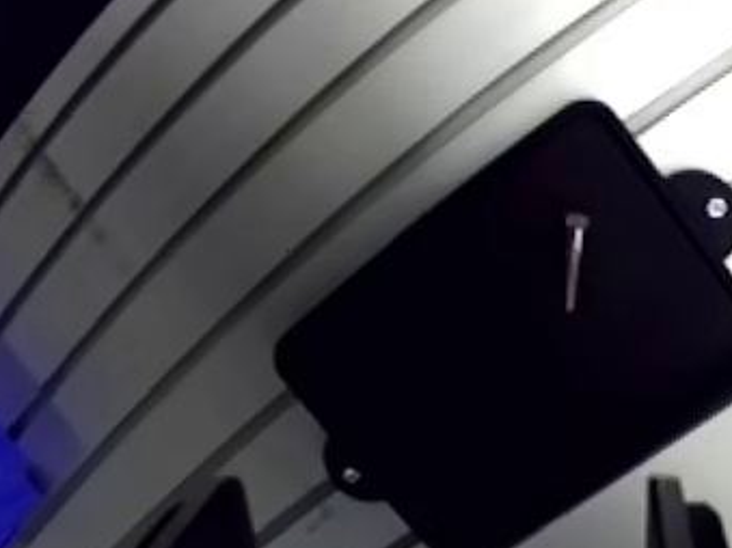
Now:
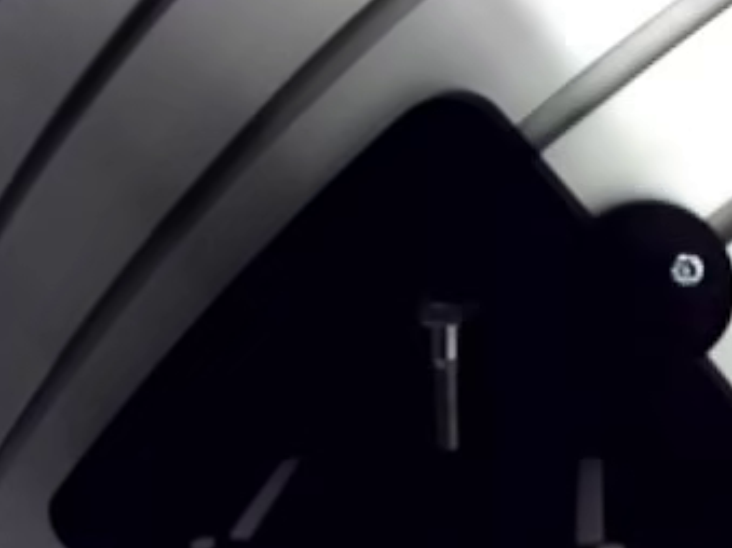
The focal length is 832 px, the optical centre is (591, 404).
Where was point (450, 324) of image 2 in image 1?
[578, 229]
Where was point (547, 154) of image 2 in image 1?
[639, 139]
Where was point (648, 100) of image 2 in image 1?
[697, 113]
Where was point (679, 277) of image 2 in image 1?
[711, 211]
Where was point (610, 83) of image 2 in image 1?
[676, 102]
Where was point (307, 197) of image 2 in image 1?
[494, 154]
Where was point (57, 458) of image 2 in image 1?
[277, 321]
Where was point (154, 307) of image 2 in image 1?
[379, 216]
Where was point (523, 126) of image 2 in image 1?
[625, 123]
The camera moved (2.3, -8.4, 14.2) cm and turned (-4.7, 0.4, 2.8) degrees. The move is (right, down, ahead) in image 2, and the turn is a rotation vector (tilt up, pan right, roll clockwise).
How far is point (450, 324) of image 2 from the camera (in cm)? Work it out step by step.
Same point in image 1: (578, 229)
Lens distortion: small
Without the rotation = (578, 229) rotated by (4.7, -0.4, -2.8) degrees = (561, 157)
Parallax in y = 157 - 324 = -167 px
Pixels from centre = 157 - 404 = -247 px
Depth = (focal length · move down - pixels from centre · move ahead) / parallax = (832 · (-8.4) - (-247) · 14.2) / (-167) = (-6988.8 - (-3507.4)) / (-167) = -3481.4 / (-167) = 20.8 cm
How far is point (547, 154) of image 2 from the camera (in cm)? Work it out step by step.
Same point in image 1: (639, 139)
Lens distortion: too large to triangulate
Estimated depth ≈ 20.4 cm
